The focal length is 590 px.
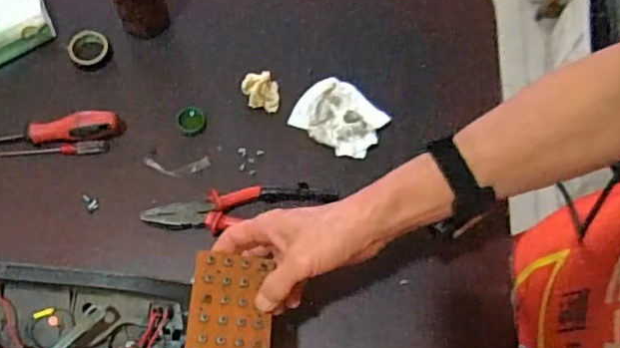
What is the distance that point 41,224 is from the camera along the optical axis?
0.638 meters

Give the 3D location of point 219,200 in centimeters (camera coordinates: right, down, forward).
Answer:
(-10.1, 3.1, 63.8)

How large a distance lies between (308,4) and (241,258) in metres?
0.411

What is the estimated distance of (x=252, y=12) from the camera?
778 mm

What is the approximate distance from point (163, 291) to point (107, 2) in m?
0.400

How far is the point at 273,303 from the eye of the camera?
1.570 ft

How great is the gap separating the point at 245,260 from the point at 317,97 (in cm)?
25.8

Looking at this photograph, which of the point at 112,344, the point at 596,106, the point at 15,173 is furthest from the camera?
the point at 15,173

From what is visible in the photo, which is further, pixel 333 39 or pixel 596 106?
pixel 333 39

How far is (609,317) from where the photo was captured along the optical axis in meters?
0.440

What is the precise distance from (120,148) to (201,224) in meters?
0.142

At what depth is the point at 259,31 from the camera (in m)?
0.774

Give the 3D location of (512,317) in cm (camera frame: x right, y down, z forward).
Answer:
(21.3, 15.4, 62.4)

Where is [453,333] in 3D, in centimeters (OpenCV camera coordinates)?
(15.1, 17.1, 61.9)

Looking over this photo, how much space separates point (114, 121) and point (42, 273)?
0.629ft

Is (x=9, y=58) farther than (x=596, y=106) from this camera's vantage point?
Yes

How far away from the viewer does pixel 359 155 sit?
0.679m

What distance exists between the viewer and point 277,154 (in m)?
0.699

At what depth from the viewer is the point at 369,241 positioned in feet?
1.547

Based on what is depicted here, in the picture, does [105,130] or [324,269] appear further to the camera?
[105,130]

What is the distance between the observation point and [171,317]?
563 mm

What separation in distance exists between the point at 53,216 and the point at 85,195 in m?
0.042

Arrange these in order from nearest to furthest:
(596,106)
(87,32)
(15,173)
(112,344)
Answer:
(596,106), (112,344), (15,173), (87,32)
